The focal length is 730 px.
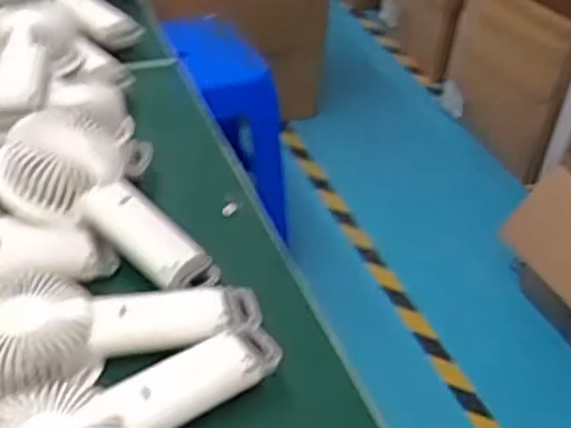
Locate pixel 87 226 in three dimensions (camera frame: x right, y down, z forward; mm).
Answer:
(-138, 9, 522)

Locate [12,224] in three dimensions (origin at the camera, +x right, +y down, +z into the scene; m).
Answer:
(-0.187, 0.007, 0.515)

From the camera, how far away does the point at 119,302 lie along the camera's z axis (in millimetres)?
472

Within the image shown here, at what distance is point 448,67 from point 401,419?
103.6 centimetres

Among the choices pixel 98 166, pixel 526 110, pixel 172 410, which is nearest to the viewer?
pixel 172 410

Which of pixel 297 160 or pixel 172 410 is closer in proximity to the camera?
pixel 172 410

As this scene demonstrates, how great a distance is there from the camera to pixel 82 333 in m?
0.444

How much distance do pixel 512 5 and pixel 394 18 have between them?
81.9cm

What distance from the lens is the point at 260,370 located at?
0.448 metres

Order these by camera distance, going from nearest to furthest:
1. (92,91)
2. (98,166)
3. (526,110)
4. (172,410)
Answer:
(172,410) → (98,166) → (92,91) → (526,110)

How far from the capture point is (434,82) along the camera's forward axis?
86.98 inches

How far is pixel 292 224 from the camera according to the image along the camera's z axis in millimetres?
1842

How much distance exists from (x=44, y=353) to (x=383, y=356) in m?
1.532

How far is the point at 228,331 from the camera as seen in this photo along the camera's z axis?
465 mm

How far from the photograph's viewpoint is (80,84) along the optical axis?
2.150ft

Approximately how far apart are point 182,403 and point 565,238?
3.269ft

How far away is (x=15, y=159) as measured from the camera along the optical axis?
0.518 meters

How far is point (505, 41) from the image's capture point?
5.414 ft

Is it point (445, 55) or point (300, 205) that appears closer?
point (300, 205)

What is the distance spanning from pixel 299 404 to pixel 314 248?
4.646 ft

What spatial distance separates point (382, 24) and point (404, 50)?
0.149m

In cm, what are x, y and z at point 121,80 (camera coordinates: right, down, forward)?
(-15.3, -12.5, 70.1)
